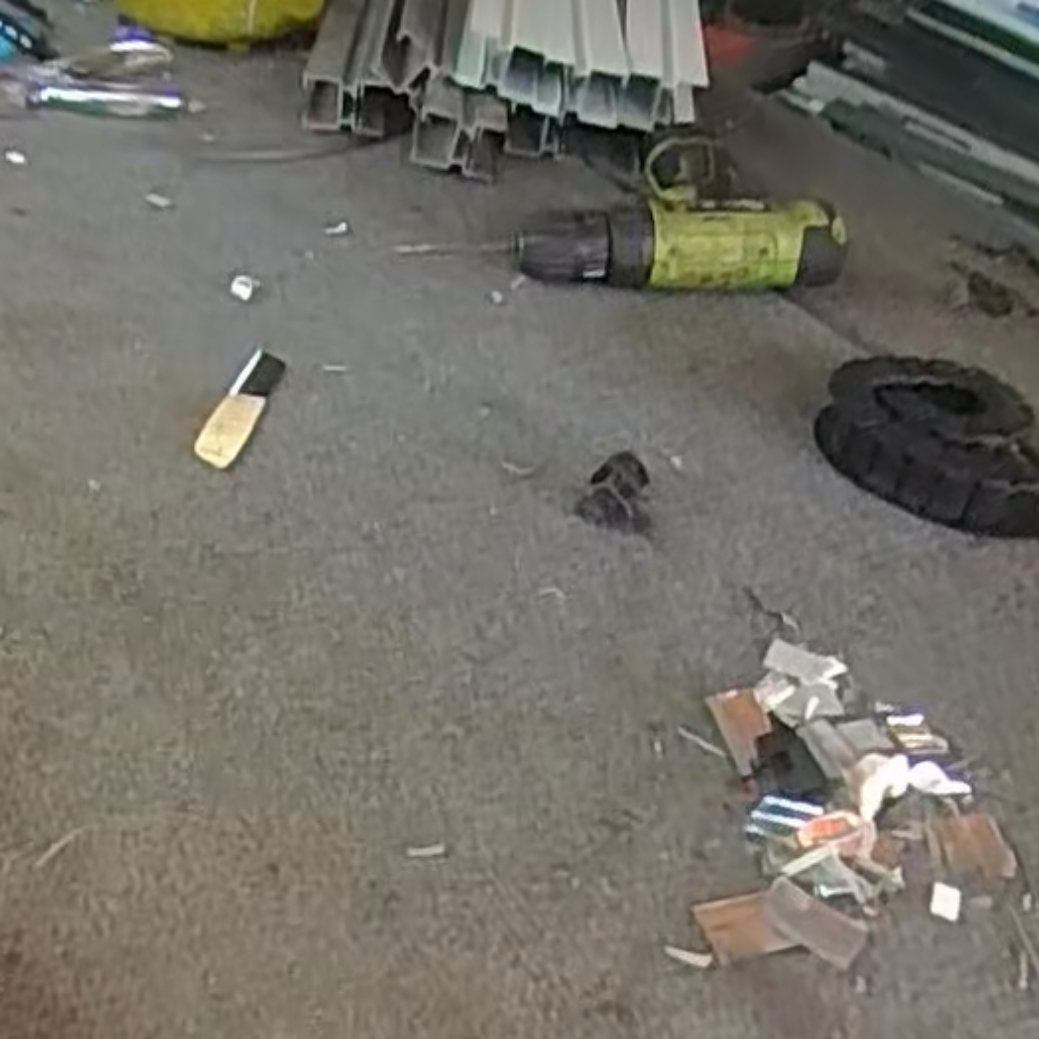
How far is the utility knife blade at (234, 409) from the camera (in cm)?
59.7
